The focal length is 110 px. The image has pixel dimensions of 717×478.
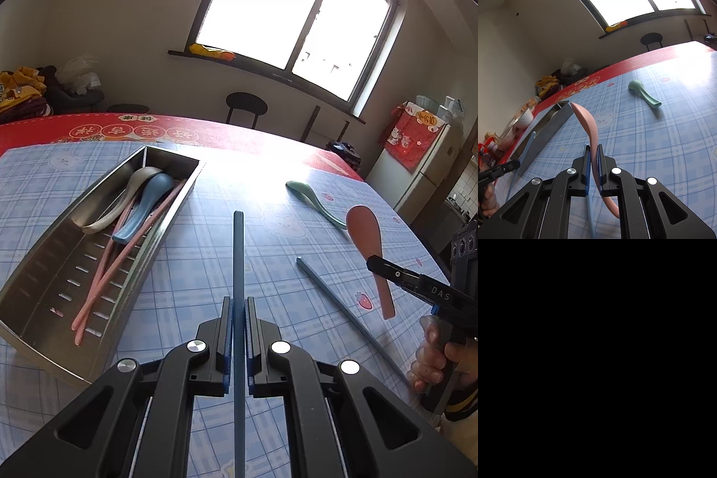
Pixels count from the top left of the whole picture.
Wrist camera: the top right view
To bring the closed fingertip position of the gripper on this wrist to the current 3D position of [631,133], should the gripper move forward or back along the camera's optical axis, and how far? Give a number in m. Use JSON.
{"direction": "forward", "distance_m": 0.049}

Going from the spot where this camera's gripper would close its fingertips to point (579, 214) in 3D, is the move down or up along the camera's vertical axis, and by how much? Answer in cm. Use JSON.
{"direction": "down", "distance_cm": 8.9}

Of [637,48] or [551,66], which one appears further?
[551,66]

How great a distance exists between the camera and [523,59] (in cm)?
98.1

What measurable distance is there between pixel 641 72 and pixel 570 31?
1.187m

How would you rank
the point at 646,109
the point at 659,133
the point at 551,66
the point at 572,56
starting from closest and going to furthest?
the point at 659,133 < the point at 646,109 < the point at 572,56 < the point at 551,66

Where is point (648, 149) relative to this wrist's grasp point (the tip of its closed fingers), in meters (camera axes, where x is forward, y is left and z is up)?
(0.012, -0.073, -0.001)

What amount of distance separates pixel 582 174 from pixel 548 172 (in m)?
0.177

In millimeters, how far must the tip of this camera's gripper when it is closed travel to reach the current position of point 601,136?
83

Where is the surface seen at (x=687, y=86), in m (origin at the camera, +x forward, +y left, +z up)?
(0.174, -0.189, 0.071)

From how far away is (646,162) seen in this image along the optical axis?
5.05 inches

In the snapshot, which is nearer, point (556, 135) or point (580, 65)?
point (556, 135)

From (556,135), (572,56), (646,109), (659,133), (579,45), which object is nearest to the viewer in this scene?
(659,133)

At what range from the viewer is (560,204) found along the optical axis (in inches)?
1.83

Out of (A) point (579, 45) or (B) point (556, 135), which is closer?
(B) point (556, 135)

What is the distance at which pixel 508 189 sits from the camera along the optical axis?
0.228 metres

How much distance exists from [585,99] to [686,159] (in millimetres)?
346

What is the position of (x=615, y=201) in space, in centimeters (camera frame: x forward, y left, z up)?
(11.0, -2.3, -9.8)

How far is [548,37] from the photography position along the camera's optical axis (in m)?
1.059

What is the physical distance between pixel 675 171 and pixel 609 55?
4.241ft

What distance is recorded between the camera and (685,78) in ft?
0.635

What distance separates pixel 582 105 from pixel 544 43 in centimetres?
138.1

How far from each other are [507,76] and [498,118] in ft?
1.416

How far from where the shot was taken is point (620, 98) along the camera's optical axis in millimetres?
270

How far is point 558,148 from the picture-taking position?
0.252 m

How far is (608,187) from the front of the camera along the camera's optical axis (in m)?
0.065

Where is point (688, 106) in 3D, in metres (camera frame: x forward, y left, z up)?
(0.145, -0.154, 0.023)
